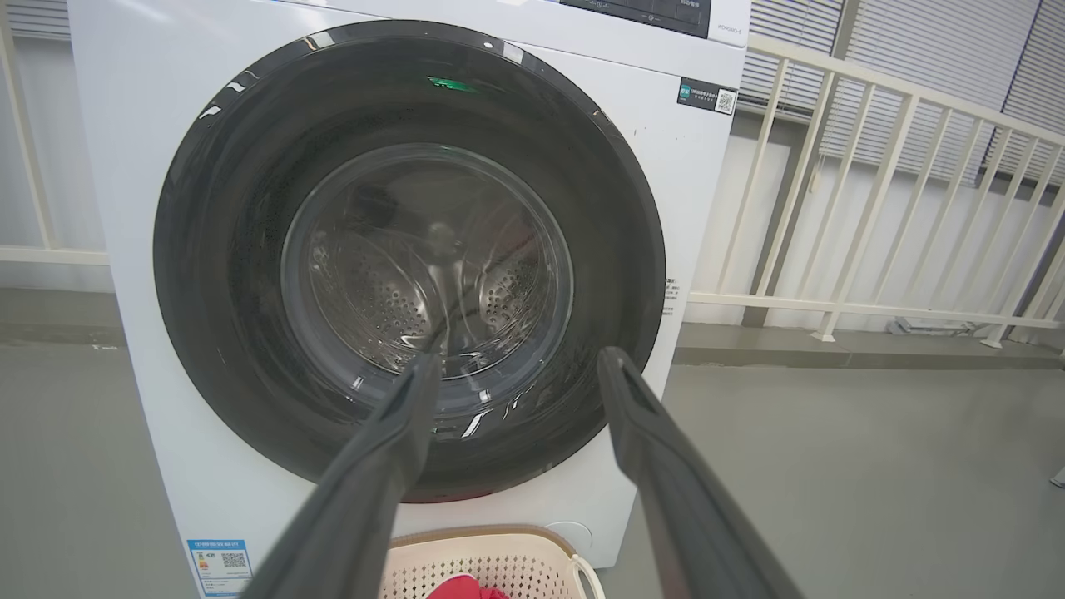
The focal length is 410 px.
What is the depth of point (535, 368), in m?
0.504
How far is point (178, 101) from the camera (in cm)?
33.2
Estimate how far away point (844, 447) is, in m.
1.102
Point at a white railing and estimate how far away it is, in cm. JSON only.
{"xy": [952, 302], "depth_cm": 187.3}
